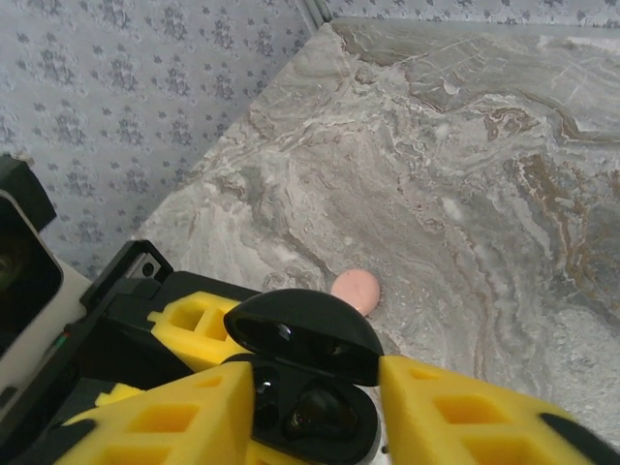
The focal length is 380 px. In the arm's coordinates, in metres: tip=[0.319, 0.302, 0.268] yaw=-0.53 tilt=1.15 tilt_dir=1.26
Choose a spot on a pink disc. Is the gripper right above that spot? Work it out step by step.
Pink disc: pixel (356, 288)
Where the gripper would land: (328, 384)
Gap right in the picture ≈ -0.062 m, after correcting for the viewing angle (in raw pixels, the point is right of the landing spot)
Gap up in the picture ≈ 0.151 m
Picture right, in the arm's axes = (cos(yaw), sin(yaw)) = (cos(-0.53), sin(-0.53)) = (0.863, -0.506)
Picture up, in the arm's axes = (-sin(yaw), cos(yaw)) = (0.506, 0.863)
Move = gap right × picture right + gap up × picture up = -0.062 × (0.863, -0.506) + 0.151 × (0.506, 0.863) = (0.023, 0.162) m
Goal = tip + move = (0.319, 0.302) + (0.023, 0.162) = (0.342, 0.464) m
Distance to move = √(0.023² + 0.162²) = 0.164 m
Lined up (within 0.02 m)? 0.164 ≥ 0.02, so no
